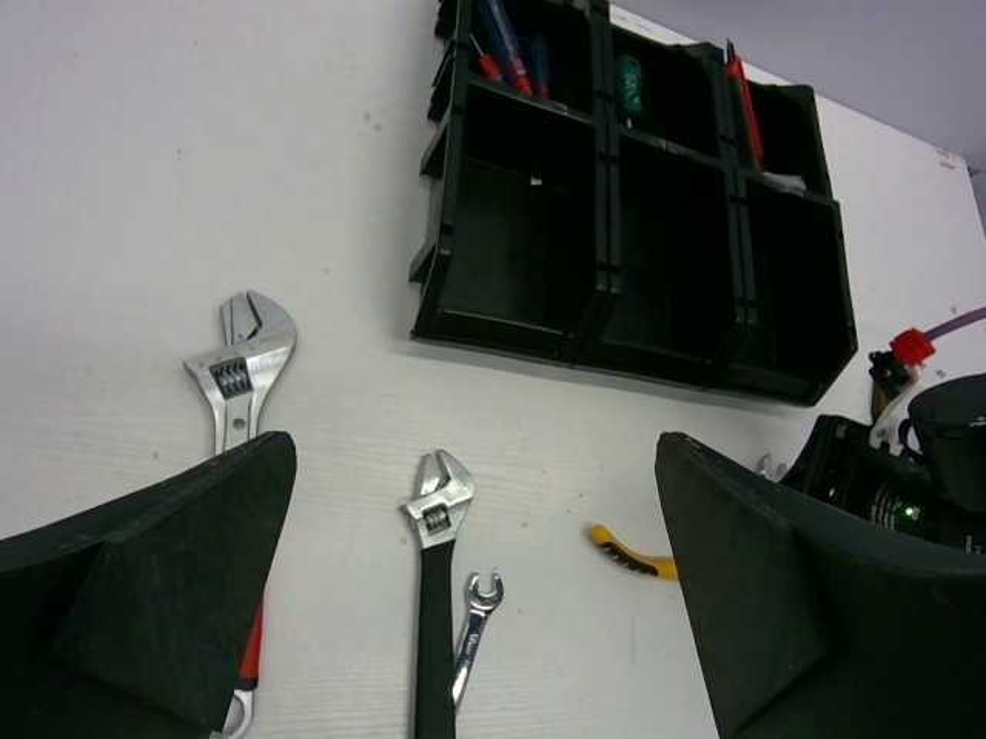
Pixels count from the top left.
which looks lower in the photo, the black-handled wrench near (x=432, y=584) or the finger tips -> the black-handled wrench near (x=432, y=584)
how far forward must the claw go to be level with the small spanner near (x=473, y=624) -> roughly 0.038 m
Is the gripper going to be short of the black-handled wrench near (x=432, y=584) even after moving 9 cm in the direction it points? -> no
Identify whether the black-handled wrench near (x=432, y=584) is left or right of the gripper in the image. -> left
